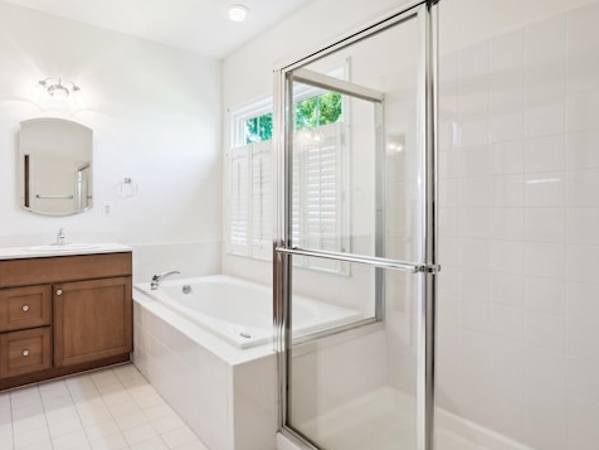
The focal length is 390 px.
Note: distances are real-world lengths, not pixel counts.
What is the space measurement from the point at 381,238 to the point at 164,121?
2.57 metres

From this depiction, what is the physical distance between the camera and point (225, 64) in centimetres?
370

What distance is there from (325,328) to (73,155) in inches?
94.4

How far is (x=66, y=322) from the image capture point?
2.48 metres

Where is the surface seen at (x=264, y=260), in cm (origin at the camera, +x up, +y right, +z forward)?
(-29, -29, 322)

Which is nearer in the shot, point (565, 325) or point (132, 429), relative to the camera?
point (565, 325)

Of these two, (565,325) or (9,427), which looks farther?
(9,427)

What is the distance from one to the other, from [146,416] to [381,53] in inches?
83.7

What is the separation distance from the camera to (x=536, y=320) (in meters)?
1.72

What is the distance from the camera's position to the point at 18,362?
2301 millimetres

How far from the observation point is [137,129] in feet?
10.7

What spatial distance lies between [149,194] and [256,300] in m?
1.31

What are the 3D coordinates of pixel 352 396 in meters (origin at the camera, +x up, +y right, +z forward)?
(-0.71, 0.22, 1.62)

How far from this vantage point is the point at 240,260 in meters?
3.49

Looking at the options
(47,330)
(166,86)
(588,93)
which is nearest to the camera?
(588,93)

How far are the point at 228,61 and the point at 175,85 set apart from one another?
561mm

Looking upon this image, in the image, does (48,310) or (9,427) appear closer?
(9,427)

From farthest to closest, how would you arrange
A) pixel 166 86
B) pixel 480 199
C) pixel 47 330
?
pixel 166 86, pixel 47 330, pixel 480 199

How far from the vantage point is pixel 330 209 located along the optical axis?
189 cm

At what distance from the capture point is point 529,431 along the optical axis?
1.75 meters

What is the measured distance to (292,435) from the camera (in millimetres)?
1731

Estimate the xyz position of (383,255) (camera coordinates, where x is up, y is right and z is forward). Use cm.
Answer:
(-11, 31, 148)

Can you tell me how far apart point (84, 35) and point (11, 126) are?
900mm
